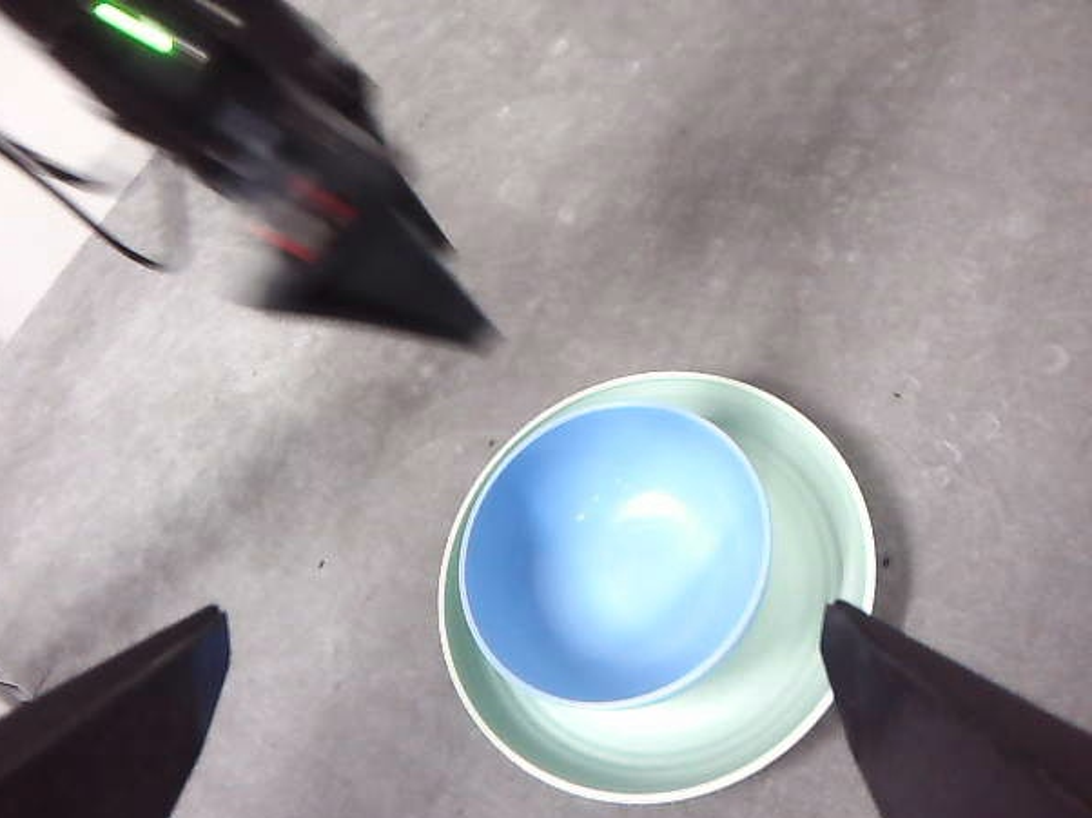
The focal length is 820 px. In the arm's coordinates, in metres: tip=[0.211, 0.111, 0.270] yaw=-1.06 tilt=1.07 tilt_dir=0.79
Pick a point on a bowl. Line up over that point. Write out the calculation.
Bowl: pixel (610, 555)
Going straight down, the gripper lands: below the picture
Gap right in the picture: about -0.067 m
Gap up in the picture: about 0.136 m
Picture right, in the arm's axes = (cos(yaw), sin(yaw)) = (cos(-1.06), sin(-1.06)) = (0.489, -0.872)
Picture up, in the arm's axes = (-sin(yaw), cos(yaw)) = (0.872, 0.489)
Move = gap right * picture right + gap up * picture up = -0.067 * (0.489, -0.872) + 0.136 * (0.872, 0.489) = (0.086, 0.125) m
New position = tip + move = (0.211, 0.111) + (0.086, 0.125) = (0.297, 0.236) m
Distance to move = sqrt(0.086^2 + 0.125^2) = 0.152 m
Lined up before moving (within 0.02 m)? 0.152 >= 0.02, so no
